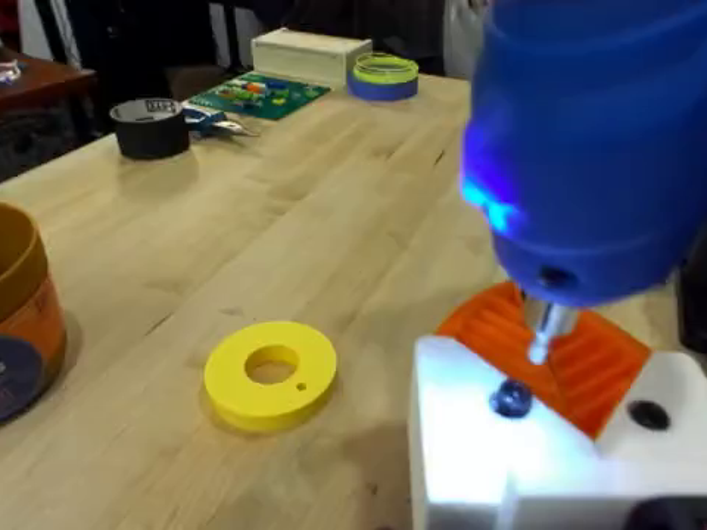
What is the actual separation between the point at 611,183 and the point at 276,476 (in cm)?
28.1

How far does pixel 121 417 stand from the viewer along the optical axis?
1.174 ft

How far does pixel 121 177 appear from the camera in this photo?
2.110 feet

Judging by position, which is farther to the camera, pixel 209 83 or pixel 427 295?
pixel 209 83

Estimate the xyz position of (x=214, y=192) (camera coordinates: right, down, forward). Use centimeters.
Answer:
(-15.5, -8.2, 61.5)

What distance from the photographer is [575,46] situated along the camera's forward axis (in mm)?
85

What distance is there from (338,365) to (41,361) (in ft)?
0.63

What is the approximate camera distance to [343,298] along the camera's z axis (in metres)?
0.46

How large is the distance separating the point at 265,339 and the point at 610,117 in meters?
0.33

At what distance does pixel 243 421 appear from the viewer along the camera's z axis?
1.124 ft

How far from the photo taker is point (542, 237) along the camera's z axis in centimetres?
10.8

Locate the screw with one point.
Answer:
(513,399)

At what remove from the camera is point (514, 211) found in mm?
107

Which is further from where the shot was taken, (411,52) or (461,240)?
(411,52)

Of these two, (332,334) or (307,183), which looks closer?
(332,334)

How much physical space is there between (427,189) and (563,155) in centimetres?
52.8

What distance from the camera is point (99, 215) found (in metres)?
0.57

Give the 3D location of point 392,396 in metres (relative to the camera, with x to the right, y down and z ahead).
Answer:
(0.027, 0.090, 0.366)
